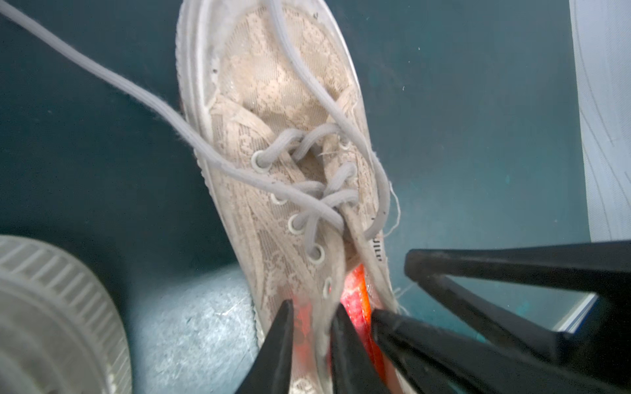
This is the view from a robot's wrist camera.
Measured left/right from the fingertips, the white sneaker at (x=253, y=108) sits 1.1 in to the left.
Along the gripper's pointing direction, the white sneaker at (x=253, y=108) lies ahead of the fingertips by 1.8 in.
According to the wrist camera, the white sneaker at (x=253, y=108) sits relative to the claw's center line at 2.9 in up.
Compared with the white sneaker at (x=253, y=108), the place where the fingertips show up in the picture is lower.
